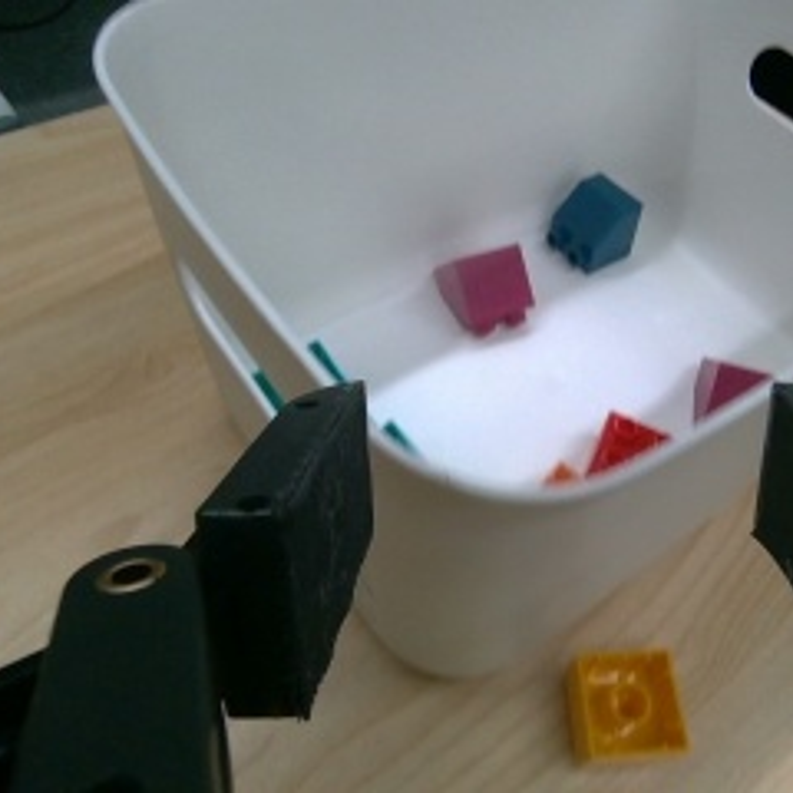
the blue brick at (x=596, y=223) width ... 3.9 centimetres
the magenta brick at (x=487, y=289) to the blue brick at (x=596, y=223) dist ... 7.1 centimetres
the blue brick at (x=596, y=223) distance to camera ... 34.2 centimetres
